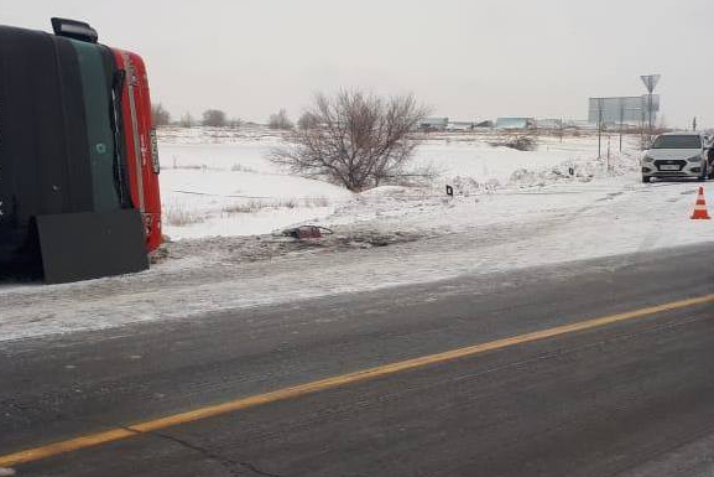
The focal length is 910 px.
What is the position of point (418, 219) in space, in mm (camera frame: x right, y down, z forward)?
(1286, -377, 18839)

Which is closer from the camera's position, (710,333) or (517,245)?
(710,333)

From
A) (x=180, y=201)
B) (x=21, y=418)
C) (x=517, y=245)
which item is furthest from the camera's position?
(x=180, y=201)

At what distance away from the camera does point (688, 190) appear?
1020 inches

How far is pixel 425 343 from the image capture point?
22.9 ft

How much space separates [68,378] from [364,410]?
6.76 feet

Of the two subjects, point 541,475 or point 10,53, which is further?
point 10,53

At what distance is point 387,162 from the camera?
37.0 metres

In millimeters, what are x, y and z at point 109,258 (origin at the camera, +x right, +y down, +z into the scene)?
(-3003, 245, 11001)

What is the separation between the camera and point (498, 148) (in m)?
64.9

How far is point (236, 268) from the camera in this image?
1189 cm

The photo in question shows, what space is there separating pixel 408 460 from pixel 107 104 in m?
8.09

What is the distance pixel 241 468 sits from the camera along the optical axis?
4.19 meters

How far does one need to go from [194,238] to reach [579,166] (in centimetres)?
2162

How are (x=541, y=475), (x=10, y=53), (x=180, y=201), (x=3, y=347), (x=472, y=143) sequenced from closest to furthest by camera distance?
(x=541, y=475)
(x=3, y=347)
(x=10, y=53)
(x=180, y=201)
(x=472, y=143)

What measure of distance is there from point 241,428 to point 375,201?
19680 mm

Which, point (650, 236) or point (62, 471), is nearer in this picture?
point (62, 471)

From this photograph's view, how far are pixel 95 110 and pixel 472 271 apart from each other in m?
5.00

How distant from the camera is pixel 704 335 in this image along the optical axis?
24.0 ft

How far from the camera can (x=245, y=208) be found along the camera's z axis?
84.8 feet

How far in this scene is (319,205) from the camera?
26729 mm

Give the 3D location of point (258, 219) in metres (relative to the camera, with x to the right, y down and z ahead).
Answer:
(-2.48, -0.46, 22.79)

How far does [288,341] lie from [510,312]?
2.34 m
